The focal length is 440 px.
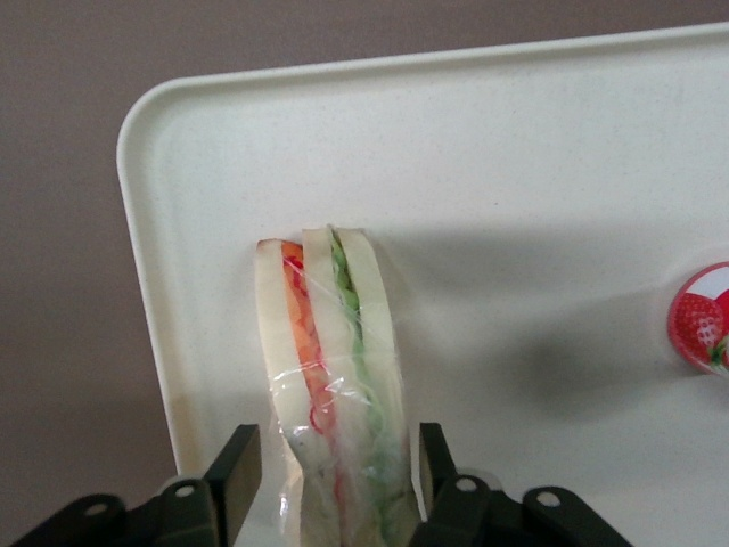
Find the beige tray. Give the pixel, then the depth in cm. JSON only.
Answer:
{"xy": [512, 171], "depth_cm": 17.9}

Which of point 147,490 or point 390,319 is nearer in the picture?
point 390,319

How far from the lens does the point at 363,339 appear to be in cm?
14.5

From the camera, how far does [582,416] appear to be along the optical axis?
7.95 inches

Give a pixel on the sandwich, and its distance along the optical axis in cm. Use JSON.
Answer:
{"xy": [329, 366], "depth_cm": 14.1}

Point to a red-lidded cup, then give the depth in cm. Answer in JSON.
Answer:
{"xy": [704, 332], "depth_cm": 17.5}

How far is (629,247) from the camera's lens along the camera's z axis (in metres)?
0.183

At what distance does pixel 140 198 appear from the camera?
0.607ft

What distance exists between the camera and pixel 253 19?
17.4 centimetres

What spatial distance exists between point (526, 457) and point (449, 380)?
5.5cm

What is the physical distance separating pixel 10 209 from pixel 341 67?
0.529 feet

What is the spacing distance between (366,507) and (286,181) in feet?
0.414

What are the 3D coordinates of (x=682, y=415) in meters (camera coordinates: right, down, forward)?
(0.143, 0.062, 0.199)

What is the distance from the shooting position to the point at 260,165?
18.4 cm

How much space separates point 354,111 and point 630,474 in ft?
0.682

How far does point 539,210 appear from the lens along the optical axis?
0.597ft

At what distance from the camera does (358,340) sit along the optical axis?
0.474 feet

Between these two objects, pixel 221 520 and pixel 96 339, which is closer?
pixel 221 520

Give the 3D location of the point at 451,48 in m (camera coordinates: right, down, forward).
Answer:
(0.033, -0.091, 0.173)

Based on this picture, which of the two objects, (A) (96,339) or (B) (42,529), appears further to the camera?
(A) (96,339)
